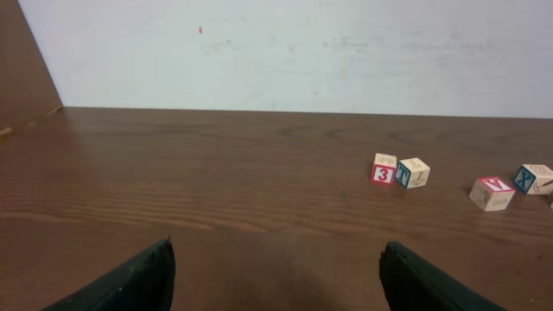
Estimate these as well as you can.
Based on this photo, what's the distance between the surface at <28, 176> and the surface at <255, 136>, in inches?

about 14.0 in

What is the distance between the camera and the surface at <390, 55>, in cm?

about 53.8 cm

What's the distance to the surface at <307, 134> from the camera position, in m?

about 0.525 m

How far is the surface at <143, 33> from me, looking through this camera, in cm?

about 55.7 cm

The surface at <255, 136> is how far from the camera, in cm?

about 52.1 cm

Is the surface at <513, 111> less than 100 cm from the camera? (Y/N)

Y

